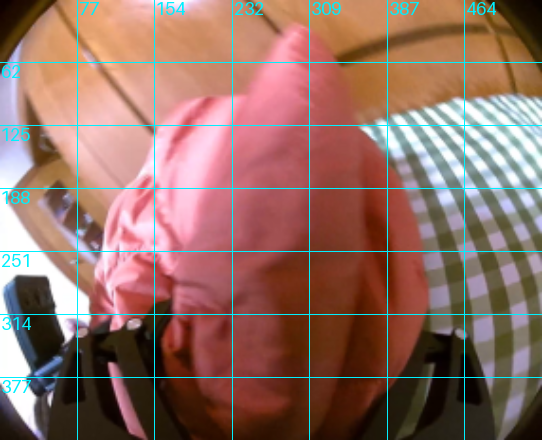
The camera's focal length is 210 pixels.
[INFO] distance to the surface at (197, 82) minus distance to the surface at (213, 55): 5 cm
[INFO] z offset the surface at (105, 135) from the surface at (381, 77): 25 cm
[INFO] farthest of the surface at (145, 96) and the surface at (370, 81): the surface at (145, 96)
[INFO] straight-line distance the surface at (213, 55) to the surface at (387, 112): 34 cm
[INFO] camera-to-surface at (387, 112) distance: 28 cm
